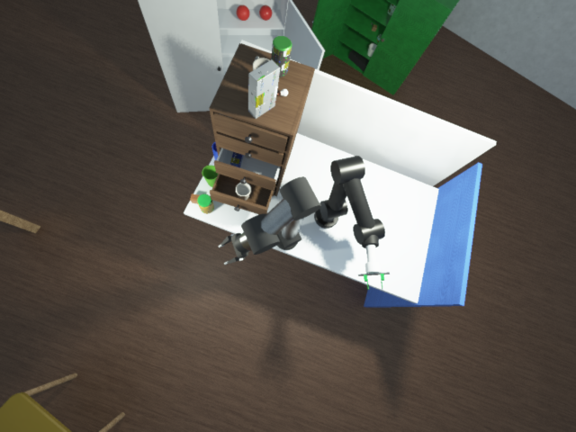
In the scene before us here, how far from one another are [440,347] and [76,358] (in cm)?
245.9

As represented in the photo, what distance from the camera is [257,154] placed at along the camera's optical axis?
1148mm

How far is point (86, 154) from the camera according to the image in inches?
85.57

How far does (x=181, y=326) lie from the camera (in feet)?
6.22

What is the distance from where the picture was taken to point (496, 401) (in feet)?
6.64

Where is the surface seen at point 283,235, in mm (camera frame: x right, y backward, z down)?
(-23, -1309, 89)

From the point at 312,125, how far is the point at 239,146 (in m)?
0.70

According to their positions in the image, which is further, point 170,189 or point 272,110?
point 170,189

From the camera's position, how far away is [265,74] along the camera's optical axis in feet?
2.75

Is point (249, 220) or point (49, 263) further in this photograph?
point (49, 263)

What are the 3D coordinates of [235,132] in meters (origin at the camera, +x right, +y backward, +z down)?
(-0.195, -1.050, -0.309)

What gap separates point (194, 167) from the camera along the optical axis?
226.1cm

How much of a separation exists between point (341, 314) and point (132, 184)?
1837 mm

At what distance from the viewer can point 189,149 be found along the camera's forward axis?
2303mm

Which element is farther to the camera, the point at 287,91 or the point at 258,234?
the point at 287,91

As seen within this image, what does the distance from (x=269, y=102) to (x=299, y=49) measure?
106.2cm

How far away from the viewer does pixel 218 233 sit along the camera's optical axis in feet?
6.97
